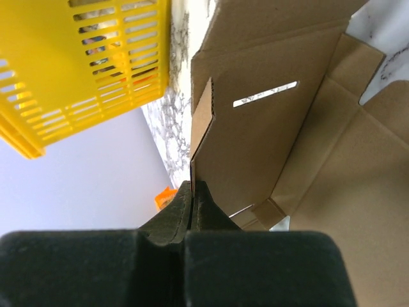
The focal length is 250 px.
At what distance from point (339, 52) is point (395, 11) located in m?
0.027

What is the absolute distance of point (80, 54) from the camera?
0.288 metres

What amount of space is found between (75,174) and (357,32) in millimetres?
783

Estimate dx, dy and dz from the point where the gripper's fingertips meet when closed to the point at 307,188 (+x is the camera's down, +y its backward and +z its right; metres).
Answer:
(0.004, -0.030, 0.079)

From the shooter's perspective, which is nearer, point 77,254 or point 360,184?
point 77,254

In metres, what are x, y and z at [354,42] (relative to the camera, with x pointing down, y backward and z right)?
(-0.052, -0.114, 0.068)

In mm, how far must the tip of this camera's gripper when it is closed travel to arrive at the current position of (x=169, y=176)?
650

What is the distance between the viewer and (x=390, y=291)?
0.140 metres

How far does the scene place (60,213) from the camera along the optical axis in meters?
0.695

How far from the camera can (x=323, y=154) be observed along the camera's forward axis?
15.5cm

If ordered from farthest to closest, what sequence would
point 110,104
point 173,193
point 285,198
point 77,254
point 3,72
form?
point 173,193
point 110,104
point 3,72
point 285,198
point 77,254

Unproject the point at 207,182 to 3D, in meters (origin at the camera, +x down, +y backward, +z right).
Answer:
(0.016, -0.153, 0.000)

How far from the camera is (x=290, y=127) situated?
0.158 m

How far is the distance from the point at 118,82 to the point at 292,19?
0.311m

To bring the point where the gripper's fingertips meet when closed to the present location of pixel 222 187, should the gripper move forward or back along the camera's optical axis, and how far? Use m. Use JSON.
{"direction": "forward", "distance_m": 0.020}

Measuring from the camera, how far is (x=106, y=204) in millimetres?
729

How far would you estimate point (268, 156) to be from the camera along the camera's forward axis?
0.559 ft

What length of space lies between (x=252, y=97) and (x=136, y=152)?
0.725 metres

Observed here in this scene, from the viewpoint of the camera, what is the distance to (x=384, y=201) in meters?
0.126

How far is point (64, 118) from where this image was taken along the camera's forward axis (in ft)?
1.179

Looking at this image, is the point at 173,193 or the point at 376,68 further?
the point at 173,193

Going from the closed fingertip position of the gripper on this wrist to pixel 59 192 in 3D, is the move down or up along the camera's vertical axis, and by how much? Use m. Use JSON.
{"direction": "down", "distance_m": 0.089}

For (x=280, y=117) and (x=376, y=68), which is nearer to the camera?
(x=376, y=68)

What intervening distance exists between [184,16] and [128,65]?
106 millimetres

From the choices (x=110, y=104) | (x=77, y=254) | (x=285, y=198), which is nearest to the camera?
(x=77, y=254)

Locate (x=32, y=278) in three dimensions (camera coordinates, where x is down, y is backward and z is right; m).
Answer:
(0.015, -0.031, -0.022)

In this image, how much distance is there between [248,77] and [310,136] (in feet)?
0.239
